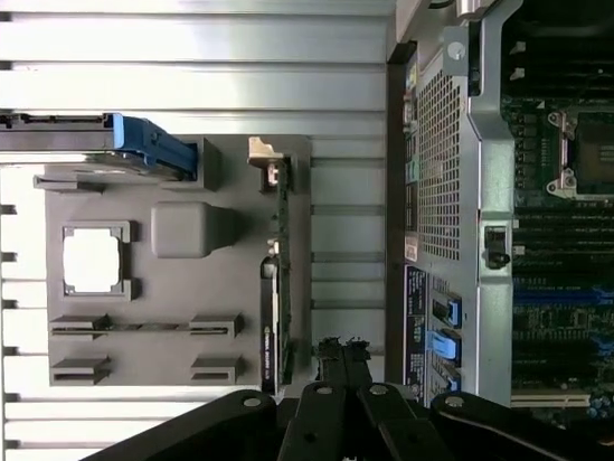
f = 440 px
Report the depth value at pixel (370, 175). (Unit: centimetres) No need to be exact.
37cm.
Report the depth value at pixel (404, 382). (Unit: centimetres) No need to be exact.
36cm.
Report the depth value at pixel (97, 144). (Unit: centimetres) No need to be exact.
21cm.
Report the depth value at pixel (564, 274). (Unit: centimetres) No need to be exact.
35cm.
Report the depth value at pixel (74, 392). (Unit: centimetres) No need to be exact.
38cm.
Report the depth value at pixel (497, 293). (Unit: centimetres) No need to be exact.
20cm.
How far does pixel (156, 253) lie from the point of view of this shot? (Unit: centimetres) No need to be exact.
23cm.
